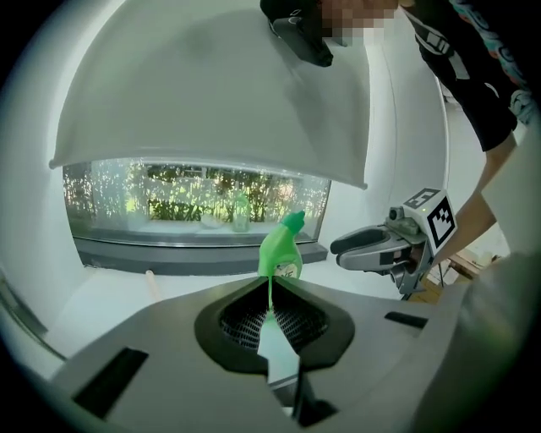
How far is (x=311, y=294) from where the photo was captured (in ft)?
0.232

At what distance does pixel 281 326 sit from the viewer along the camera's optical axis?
3.41 inches

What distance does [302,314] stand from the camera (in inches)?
2.66

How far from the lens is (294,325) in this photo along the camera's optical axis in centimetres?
7.4

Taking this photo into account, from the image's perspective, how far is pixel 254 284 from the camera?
8.9 centimetres

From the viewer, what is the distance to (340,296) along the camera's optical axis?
66 mm

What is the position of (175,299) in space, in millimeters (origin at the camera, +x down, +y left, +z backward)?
(51, 58, -58)

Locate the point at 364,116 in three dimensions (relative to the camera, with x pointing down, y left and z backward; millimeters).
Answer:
(-303, -284, -278)

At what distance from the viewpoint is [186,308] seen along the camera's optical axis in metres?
0.052

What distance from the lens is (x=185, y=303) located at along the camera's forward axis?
0.057 metres

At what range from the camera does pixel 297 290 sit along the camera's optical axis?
0.252 ft
